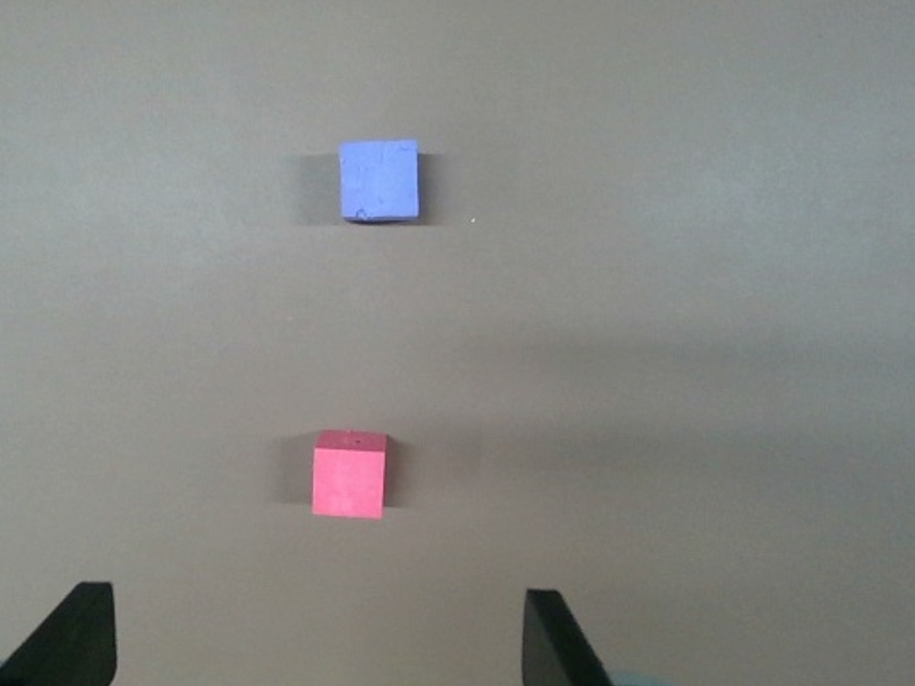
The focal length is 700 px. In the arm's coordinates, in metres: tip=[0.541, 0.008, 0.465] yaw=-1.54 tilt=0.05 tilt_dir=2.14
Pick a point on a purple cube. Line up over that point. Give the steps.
Purple cube: pixel (378, 180)
Going straight down, the gripper lands at: (373, 376)
Error right in the picture ≈ 0.008 m
Error up in the picture ≈ 0.165 m
Picture right, in the arm's axes = (cos(yaw), sin(yaw)) = (cos(-1.54), sin(-1.54)) = (0.031, -1.000)
Picture up, in the arm's axes = (-sin(yaw), cos(yaw)) = (1.000, 0.031)
Move = error right * picture right + error up * picture up = 0.008 * (0.031, -1.000) + 0.165 * (1.000, 0.031) = (0.165, -0.003) m
Target = tip + move = (0.541, 0.008) + (0.165, -0.003) = (0.706, 0.005) m
Distance to move = sqrt(0.165^2 + (-0.003)^2) = 0.165 m
Lined up already (within 0.02 m)? 0.165 >= 0.02, so no
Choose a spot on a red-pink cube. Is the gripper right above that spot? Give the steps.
Red-pink cube: pixel (348, 473)
Going straight down, the gripper lands at: (373, 376)
Error right in the picture ≈ -0.021 m
Error up in the picture ≈ -0.075 m
Picture right, in the arm's axes = (cos(yaw), sin(yaw)) = (cos(-1.54), sin(-1.54)) = (0.031, -1.000)
Picture up, in the arm's axes = (-sin(yaw), cos(yaw)) = (1.000, 0.031)
Move = error right * picture right + error up * picture up = -0.021 * (0.031, -1.000) + (-0.075) * (1.000, 0.031) = (-0.076, 0.019) m
Target = tip + move = (0.541, 0.008) + (-0.076, 0.019) = (0.465, 0.027) m
Distance to move = sqrt((-0.076)^2 + 0.019^2) = 0.078 m
Lined up (within 0.02 m)? 0.078 >= 0.02, so no
